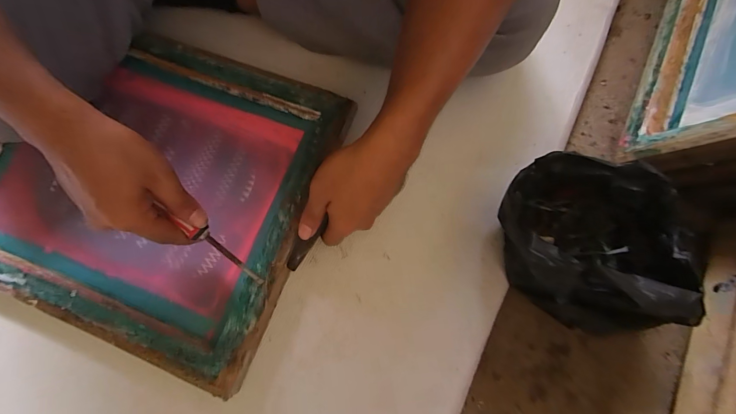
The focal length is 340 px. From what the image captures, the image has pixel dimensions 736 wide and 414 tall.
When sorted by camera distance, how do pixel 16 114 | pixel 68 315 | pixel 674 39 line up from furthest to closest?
pixel 674 39 → pixel 68 315 → pixel 16 114

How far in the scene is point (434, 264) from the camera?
40.3 centimetres

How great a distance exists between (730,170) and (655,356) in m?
0.221

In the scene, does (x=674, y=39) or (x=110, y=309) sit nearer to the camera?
(x=110, y=309)

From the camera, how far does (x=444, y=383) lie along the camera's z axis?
371mm

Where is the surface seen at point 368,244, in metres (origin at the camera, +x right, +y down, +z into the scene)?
(0.001, 0.045, 0.408)

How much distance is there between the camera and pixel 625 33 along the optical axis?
1.559 ft

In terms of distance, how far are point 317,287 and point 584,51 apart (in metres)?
0.467

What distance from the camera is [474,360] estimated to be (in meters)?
0.378

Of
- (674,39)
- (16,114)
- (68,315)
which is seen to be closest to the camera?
(16,114)

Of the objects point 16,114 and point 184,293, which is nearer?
point 16,114

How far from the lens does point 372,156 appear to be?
1.001 feet

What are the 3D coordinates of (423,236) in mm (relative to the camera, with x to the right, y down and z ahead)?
(68, 36, 411)

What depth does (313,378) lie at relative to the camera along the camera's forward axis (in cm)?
38.0

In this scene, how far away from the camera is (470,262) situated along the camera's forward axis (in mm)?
400

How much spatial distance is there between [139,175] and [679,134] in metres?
0.541

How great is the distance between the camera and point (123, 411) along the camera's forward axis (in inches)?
15.13

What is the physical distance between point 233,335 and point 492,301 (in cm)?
29.0

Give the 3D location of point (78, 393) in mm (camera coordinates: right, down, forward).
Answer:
(-333, 215, 390)

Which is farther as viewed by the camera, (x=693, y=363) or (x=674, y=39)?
(x=674, y=39)

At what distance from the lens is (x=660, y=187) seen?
31.2 cm

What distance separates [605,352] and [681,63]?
0.385m

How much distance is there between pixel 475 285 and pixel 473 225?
0.071 m
